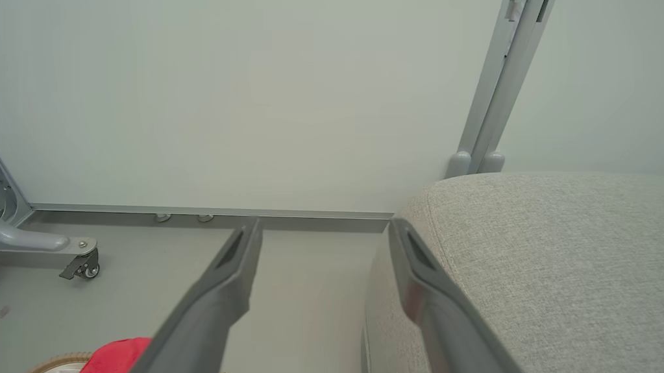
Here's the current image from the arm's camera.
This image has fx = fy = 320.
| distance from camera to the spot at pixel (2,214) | 63.4 cm. |
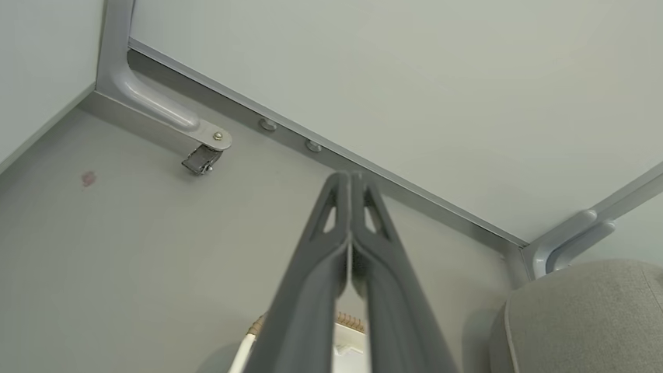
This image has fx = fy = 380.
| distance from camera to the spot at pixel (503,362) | 61.1 cm. |
